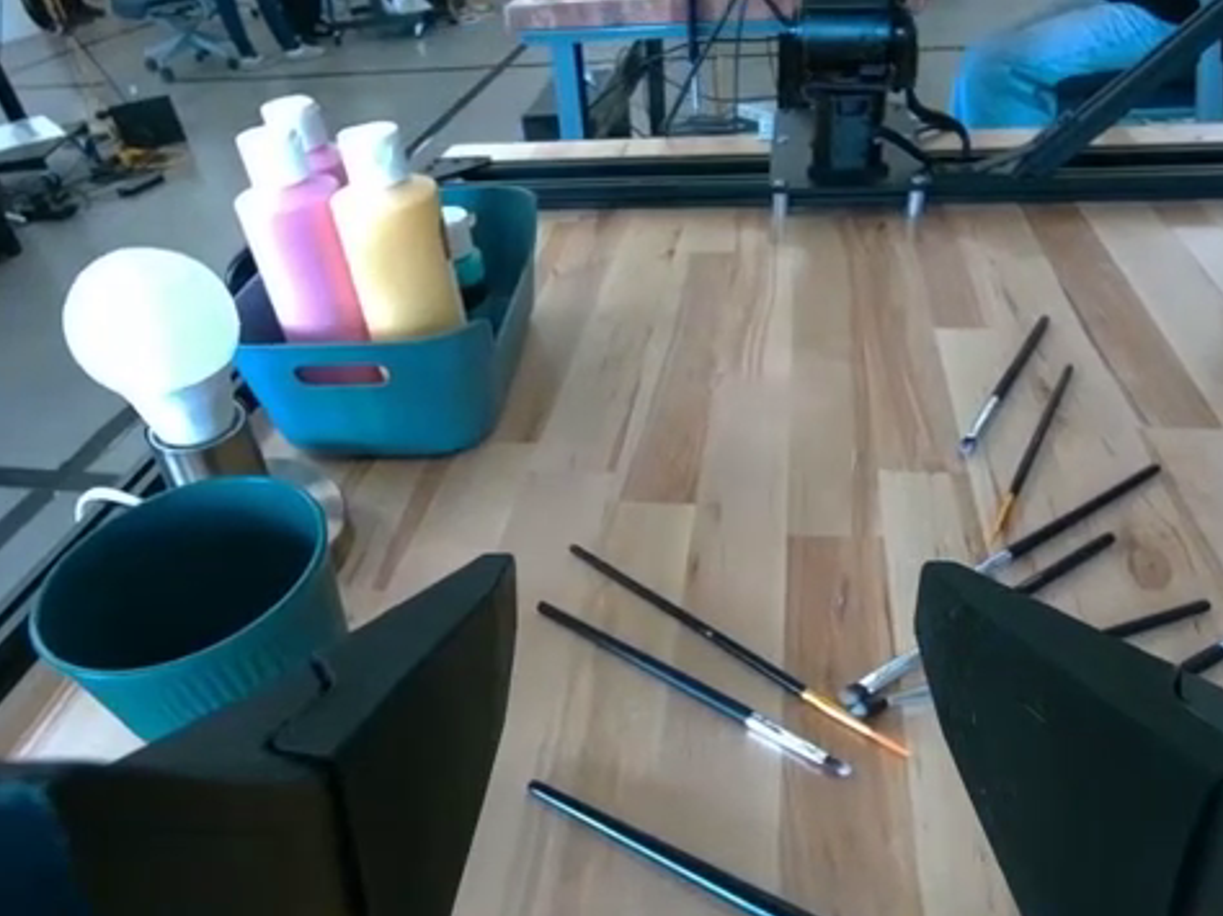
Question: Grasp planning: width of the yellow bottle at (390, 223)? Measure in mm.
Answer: My estimate is 45 millimetres.

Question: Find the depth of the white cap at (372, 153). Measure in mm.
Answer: The camera is 372 millimetres from the white cap at (372, 153).

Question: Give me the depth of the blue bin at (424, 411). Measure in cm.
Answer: Approximately 42.5 centimetres.

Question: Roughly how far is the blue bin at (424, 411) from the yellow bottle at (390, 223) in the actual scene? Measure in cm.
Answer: They're about 9.4 centimetres apart.

